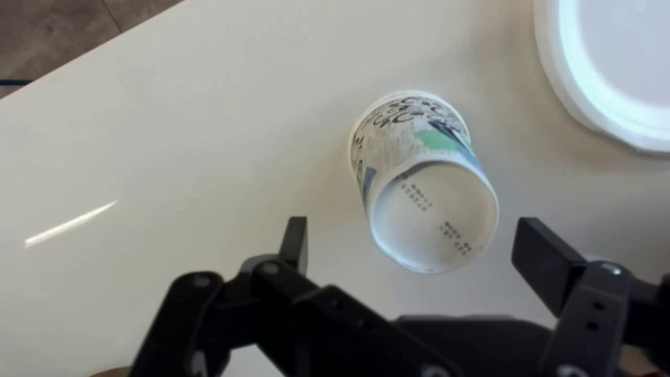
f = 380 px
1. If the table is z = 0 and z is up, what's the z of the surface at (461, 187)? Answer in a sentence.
It's 5.2 inches up.
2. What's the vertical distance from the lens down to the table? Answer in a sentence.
The camera is at 11.5 inches.
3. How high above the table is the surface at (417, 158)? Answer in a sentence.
It's 5.0 inches up.
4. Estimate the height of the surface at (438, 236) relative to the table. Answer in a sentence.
Its height is 5.2 inches.
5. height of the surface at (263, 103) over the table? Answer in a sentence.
Its height is 0.0 inches.
